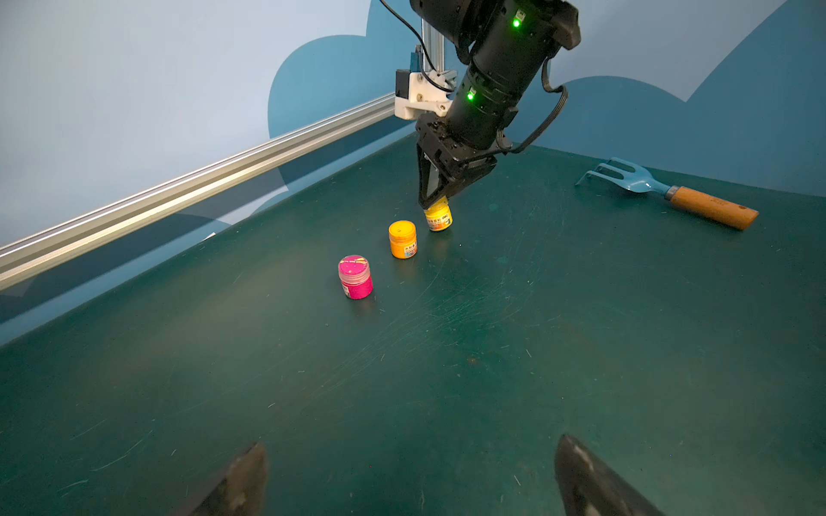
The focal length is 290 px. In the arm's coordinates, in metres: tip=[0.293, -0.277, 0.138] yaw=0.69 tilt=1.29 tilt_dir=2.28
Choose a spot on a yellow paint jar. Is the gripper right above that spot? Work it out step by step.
Yellow paint jar: at (440, 218)
Spot straight below the gripper: below the image
Gap right in the image ~ 0.036 m
Gap up in the image ~ 0.289 m
Image right, in the arm's axes = (cos(yaw), sin(yaw)) = (cos(0.69), sin(0.69)) = (0.771, 0.637)
Image up, in the arm's axes = (-sin(yaw), cos(yaw)) = (-0.637, 0.771)
Move = gap right * image right + gap up * image up = 0.036 * (0.771, 0.637) + 0.289 * (-0.637, 0.771) = (-0.156, 0.246) m
Target = tip + move = (0.293, -0.277) + (-0.156, 0.246) = (0.137, -0.031) m
Distance to move = sqrt((-0.156)**2 + 0.246**2) = 0.291 m
Lined up (within 0.02 m)? 0.291 >= 0.02, so no
